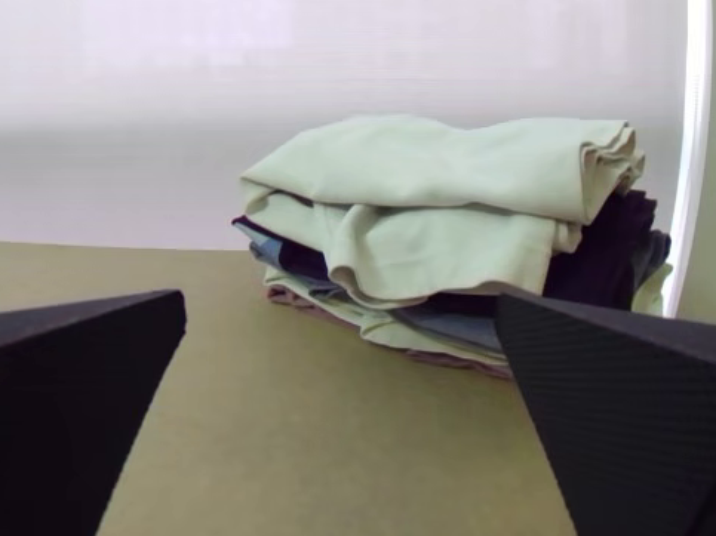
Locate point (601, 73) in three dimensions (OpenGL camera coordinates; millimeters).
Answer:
(322, 242, -576)

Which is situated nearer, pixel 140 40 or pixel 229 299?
pixel 229 299

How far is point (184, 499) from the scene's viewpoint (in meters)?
0.24

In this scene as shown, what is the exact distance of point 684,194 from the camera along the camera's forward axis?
644 mm

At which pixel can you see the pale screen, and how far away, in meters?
(77,17), 0.515 meters

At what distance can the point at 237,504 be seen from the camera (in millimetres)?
238

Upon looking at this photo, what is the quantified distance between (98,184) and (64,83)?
0.14 meters

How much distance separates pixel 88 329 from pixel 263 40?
1.811 ft

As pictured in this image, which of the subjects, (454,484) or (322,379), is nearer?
(454,484)

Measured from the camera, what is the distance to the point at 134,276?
49.2 cm

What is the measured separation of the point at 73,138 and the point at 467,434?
1.919ft

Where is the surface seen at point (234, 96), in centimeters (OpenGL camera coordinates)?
(-14.7, 20.1, -57.0)

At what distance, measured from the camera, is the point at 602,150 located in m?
0.26

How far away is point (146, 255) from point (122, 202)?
0.390ft

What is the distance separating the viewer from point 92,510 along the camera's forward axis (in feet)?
0.23

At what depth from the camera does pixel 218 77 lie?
560mm

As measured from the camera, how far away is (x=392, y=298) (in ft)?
1.05
